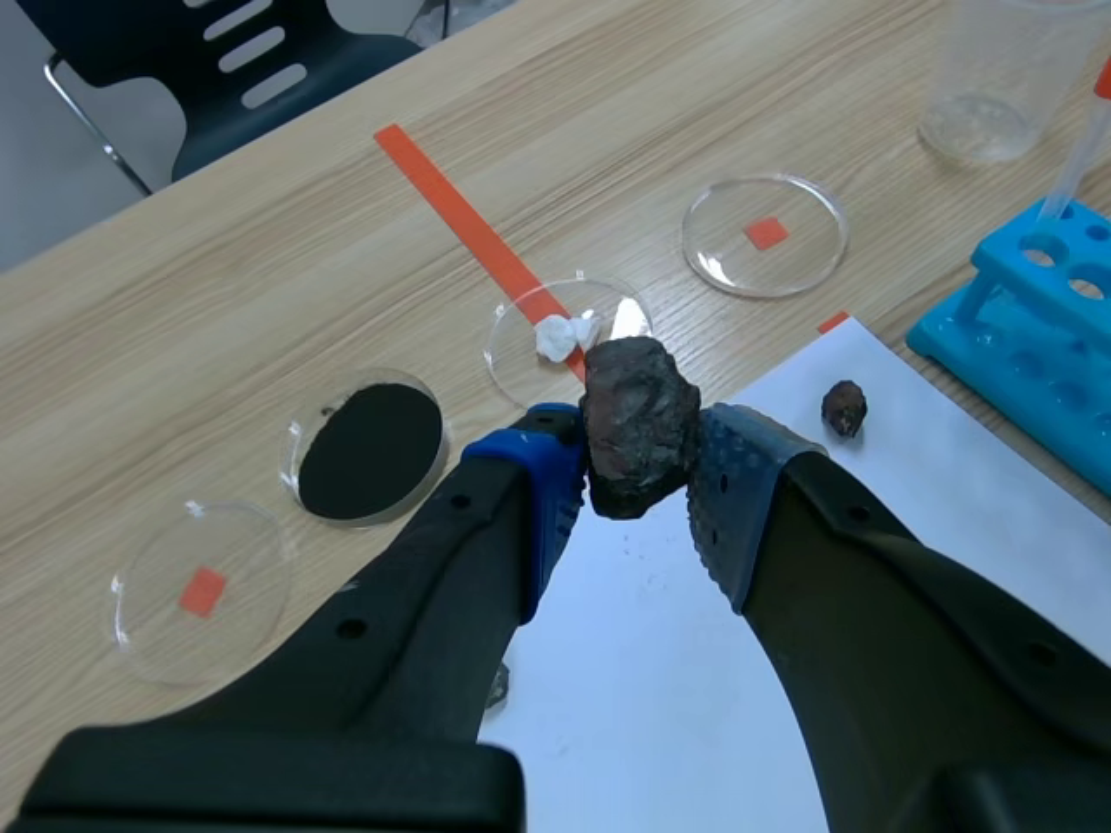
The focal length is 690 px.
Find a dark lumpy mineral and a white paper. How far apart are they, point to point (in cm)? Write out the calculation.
Dark lumpy mineral: pixel (637, 406), depth ~ 13.5 cm
White paper: pixel (646, 721), depth ~ 27.4 cm
Difference in the image plane ~ 12.4 cm
Depth difference = 27.4 - 13.5 = 13.9 cm
Total distance = sqrt(difference in the image plane**2 + depth difference**2) = sqrt(12.4**2 + 13.9**2) = 18.6 cm
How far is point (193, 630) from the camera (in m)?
0.318
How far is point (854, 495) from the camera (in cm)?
10.5
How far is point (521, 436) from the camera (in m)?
0.127
